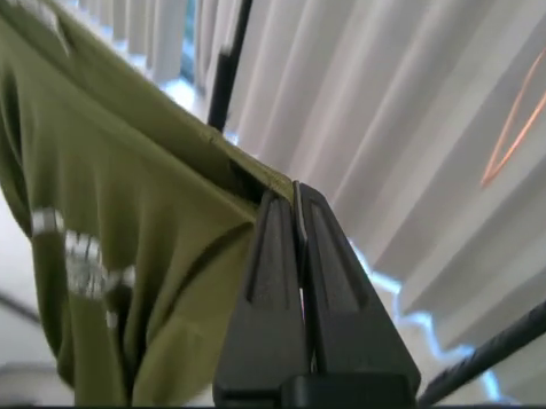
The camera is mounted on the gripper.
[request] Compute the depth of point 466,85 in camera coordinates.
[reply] about 1017 millimeters
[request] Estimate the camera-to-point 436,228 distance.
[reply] about 1211 millimeters
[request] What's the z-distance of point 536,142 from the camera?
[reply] about 930 millimeters
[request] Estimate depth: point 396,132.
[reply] about 1199 millimeters
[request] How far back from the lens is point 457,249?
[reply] about 1132 millimeters
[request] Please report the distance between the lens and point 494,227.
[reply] about 1045 millimeters
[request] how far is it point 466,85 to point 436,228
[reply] about 446 millimeters
